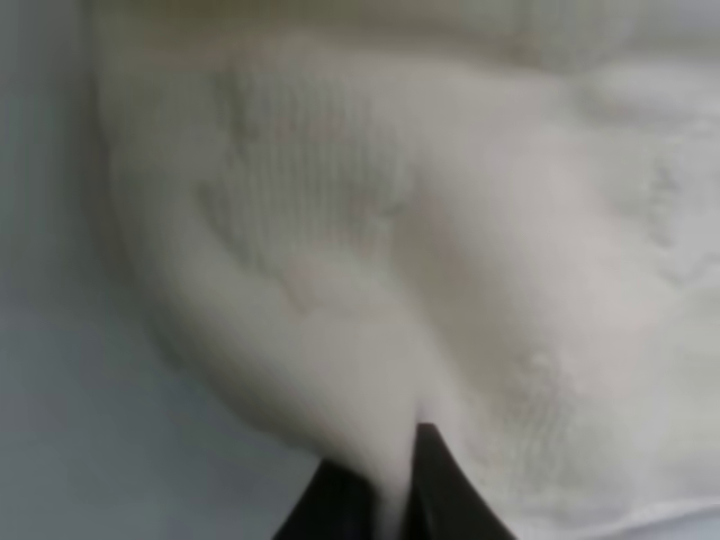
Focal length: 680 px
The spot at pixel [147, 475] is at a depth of 13.8 cm.
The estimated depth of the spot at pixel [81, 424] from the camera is 13.1 cm.
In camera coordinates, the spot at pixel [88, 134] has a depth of 11.7 cm.
